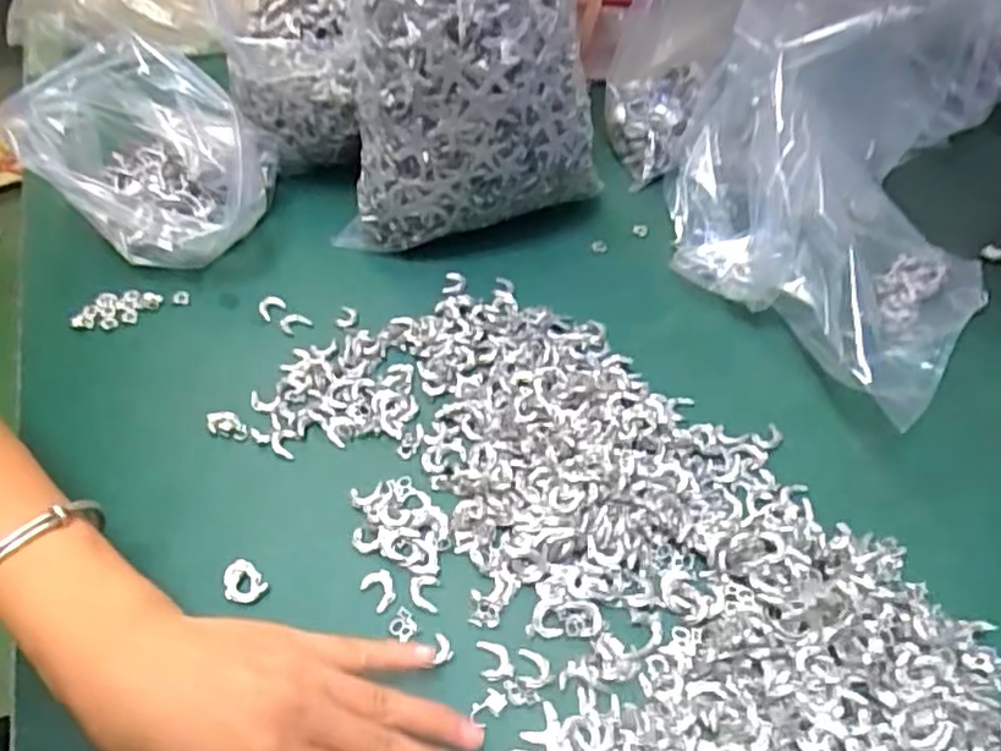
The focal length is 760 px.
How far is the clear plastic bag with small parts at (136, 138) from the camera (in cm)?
50.9
